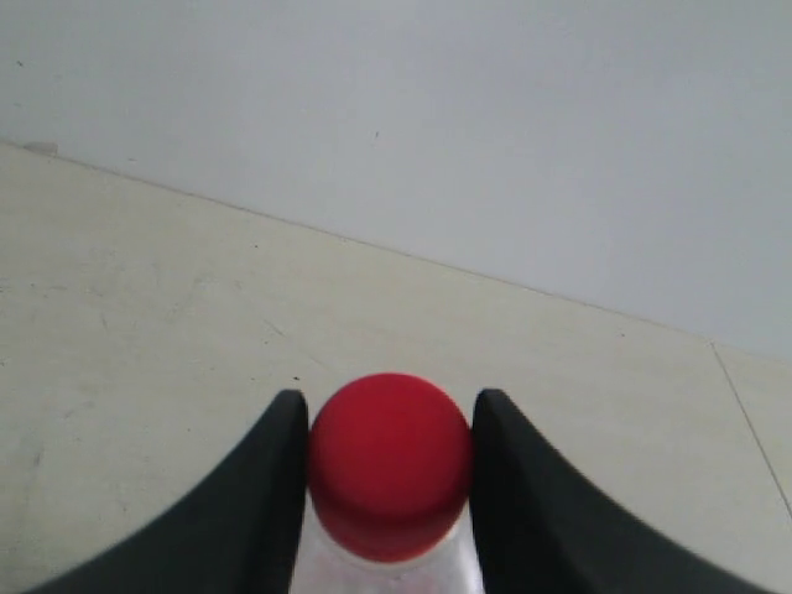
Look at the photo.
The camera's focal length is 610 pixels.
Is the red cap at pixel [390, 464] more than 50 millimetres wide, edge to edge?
no

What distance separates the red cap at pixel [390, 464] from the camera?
~4.1 inches

